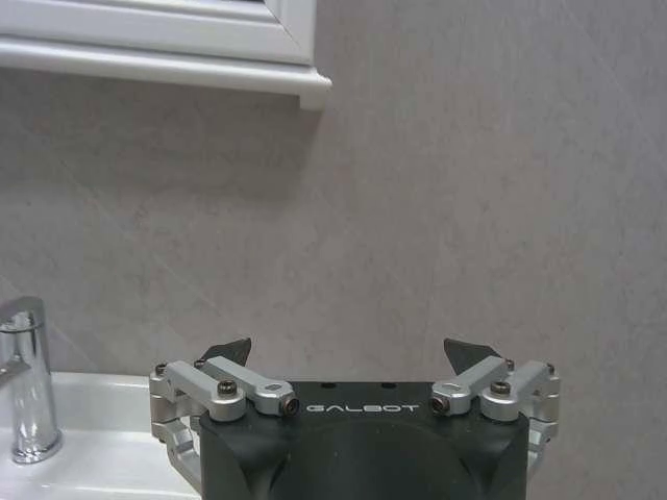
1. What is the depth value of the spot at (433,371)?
The picture puts the spot at (433,371) at a depth of 56.7 centimeters.
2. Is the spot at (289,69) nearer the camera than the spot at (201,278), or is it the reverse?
Between the spot at (289,69) and the spot at (201,278), the one more in the foreground is the spot at (289,69).
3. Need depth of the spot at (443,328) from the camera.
The spot at (443,328) lies at roughly 55.5 centimeters from the camera.
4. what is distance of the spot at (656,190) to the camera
The camera sees the spot at (656,190) at a depth of 53.2 centimeters.
